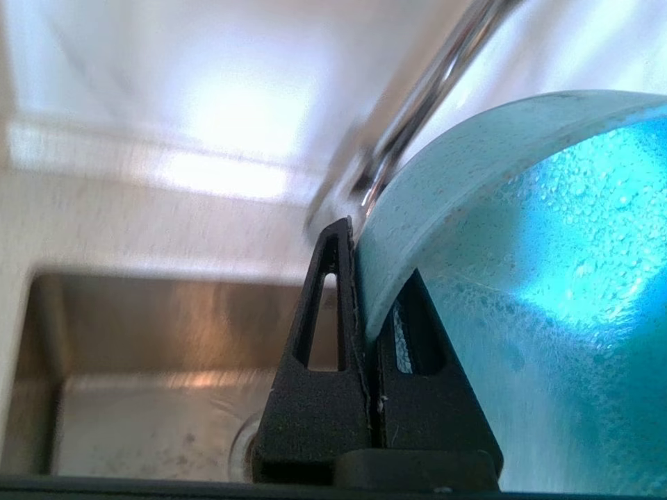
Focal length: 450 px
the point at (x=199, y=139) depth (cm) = 39.9
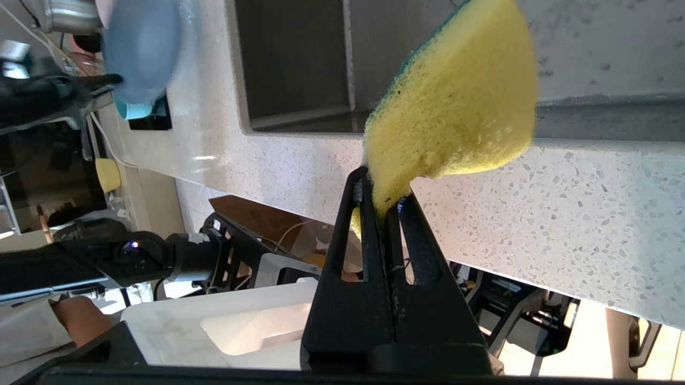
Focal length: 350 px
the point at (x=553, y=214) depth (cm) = 22.3
